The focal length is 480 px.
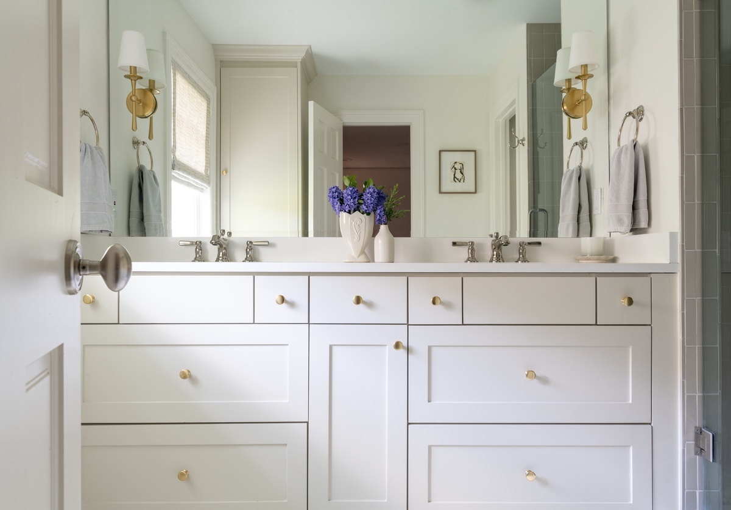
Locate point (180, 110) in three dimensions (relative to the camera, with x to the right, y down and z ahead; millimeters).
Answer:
(-757, -590, 1958)

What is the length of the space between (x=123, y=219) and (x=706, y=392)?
219cm

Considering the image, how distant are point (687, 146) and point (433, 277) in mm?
921

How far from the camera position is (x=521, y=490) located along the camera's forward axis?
1530 mm

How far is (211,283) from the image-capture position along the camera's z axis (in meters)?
1.54

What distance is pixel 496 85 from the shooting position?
1978mm

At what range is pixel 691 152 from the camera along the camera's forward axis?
154 centimetres

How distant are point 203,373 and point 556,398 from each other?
3.72ft

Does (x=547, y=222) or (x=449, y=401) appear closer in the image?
(x=449, y=401)

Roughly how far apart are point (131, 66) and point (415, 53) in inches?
45.4

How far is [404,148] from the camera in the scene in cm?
197

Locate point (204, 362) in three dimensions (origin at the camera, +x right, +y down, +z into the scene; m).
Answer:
(-0.52, 0.34, 1.53)

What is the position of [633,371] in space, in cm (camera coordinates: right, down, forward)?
(86, 37, 153)

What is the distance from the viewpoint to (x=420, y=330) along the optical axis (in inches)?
60.6

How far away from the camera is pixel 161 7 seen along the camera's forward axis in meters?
1.95

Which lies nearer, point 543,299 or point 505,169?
point 543,299

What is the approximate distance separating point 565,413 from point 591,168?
3.38ft

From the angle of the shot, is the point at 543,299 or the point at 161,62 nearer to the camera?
the point at 543,299

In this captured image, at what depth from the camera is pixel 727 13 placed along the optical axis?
143cm

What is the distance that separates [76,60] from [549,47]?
1.87m

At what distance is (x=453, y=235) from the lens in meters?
1.97
